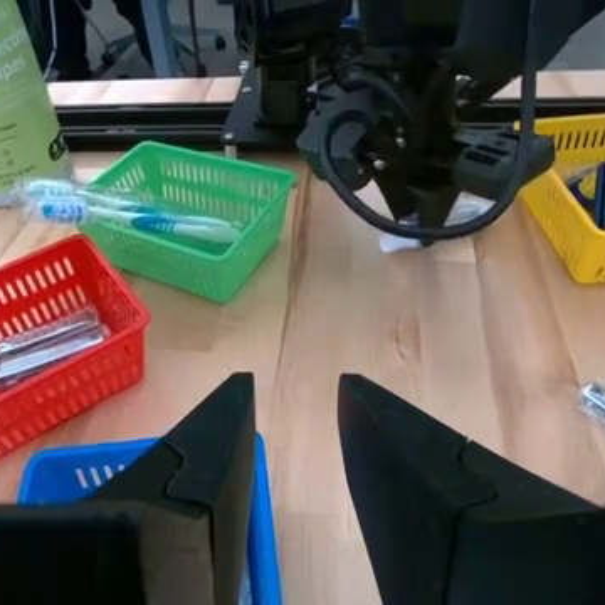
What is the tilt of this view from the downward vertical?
45 deg

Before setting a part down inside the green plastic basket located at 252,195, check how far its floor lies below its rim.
1.7 in

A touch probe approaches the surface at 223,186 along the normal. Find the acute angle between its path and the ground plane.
12 deg

